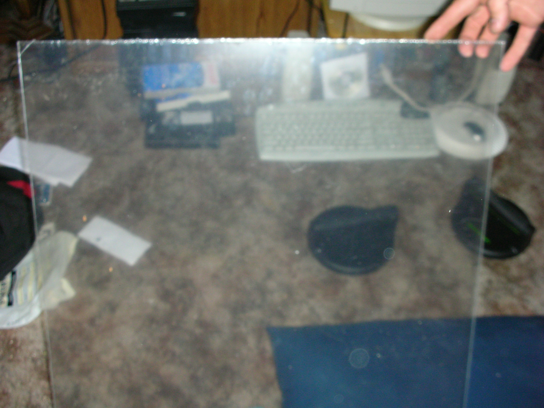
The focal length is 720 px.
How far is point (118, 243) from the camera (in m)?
1.627
